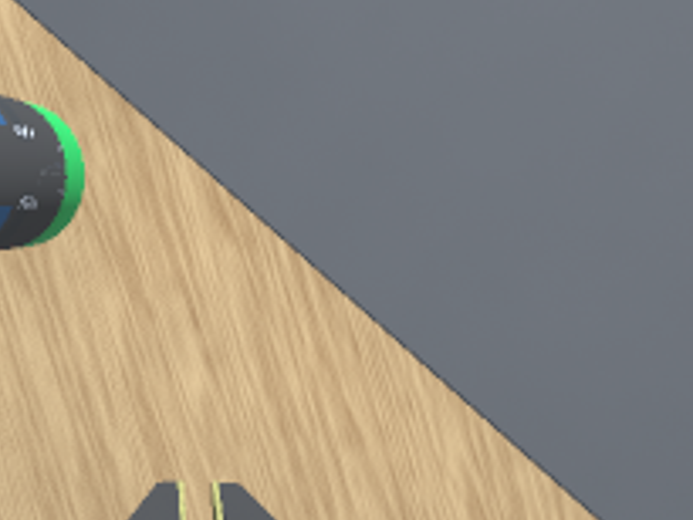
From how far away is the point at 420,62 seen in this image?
0.472 ft

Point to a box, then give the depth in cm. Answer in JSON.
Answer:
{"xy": [593, 55], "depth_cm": 14.2}

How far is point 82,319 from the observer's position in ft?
0.79

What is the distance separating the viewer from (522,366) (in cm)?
14.8

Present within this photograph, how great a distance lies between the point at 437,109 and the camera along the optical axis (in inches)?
5.69

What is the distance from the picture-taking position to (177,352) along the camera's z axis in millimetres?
239
